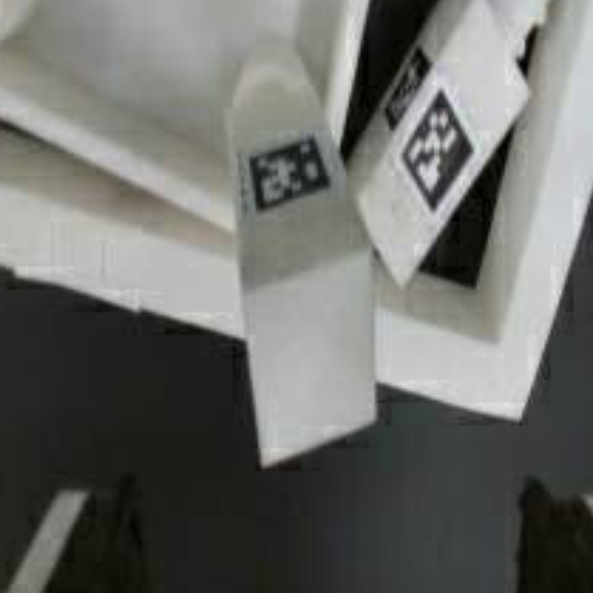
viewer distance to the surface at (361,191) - 177mm
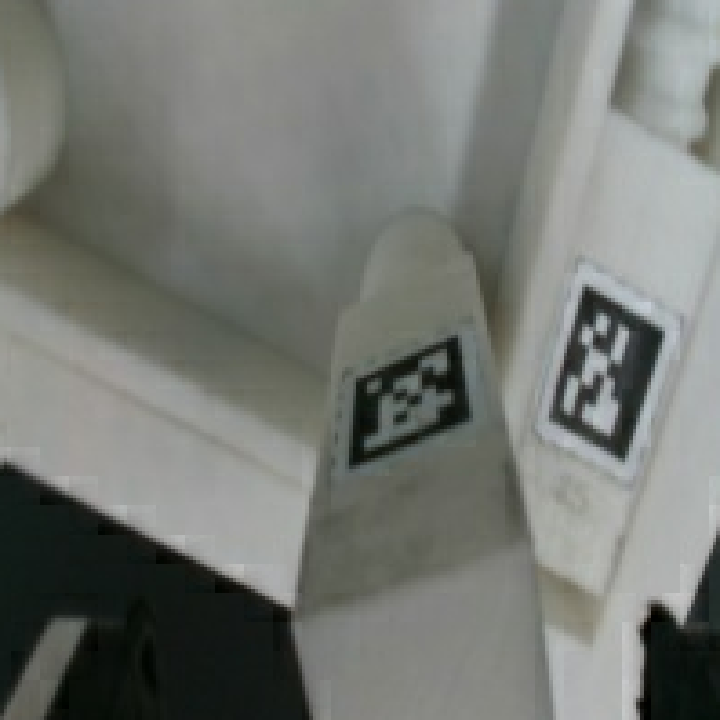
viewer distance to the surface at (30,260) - 146mm
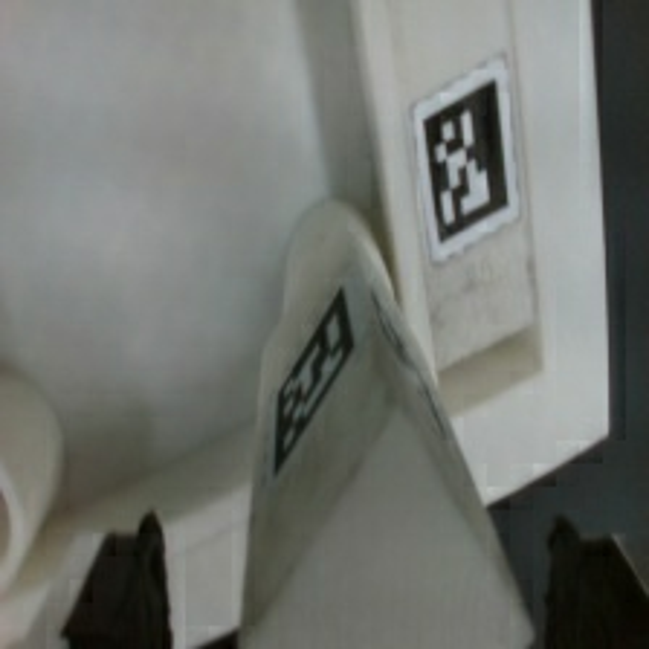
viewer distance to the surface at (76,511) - 161mm
